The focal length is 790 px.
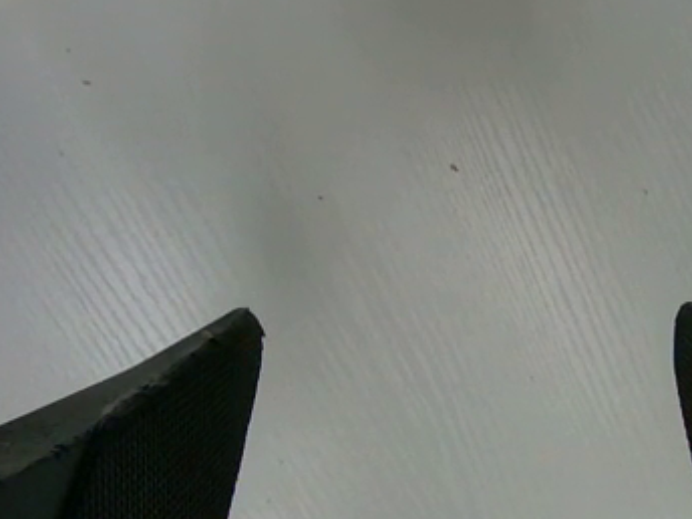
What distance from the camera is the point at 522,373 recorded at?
319 millimetres

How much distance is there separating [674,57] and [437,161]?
109 mm

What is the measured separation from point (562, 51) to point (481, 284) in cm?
9.8

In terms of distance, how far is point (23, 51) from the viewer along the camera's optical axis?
0.285 m

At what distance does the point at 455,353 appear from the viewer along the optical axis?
31.5cm

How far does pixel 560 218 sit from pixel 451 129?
0.189ft

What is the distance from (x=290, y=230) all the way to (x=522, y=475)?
0.140 m

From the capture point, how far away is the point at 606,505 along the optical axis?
0.332 meters

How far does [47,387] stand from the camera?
302mm

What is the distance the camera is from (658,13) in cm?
30.3

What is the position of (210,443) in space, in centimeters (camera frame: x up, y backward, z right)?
(-2.8, -12.6, -2.0)

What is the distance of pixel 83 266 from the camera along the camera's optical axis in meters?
0.297

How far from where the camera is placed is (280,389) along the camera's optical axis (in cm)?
31.0

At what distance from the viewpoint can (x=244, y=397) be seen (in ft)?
0.475

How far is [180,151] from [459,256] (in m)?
0.112

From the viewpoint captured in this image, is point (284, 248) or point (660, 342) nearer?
point (284, 248)

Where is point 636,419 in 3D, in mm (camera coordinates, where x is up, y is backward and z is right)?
(-69, -327, 125)

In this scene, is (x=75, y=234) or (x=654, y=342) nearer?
(x=75, y=234)

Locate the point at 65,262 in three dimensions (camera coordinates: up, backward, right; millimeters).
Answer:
(-1, -296, -98)

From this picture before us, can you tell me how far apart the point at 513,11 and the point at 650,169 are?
0.285 feet

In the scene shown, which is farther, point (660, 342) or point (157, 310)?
point (660, 342)
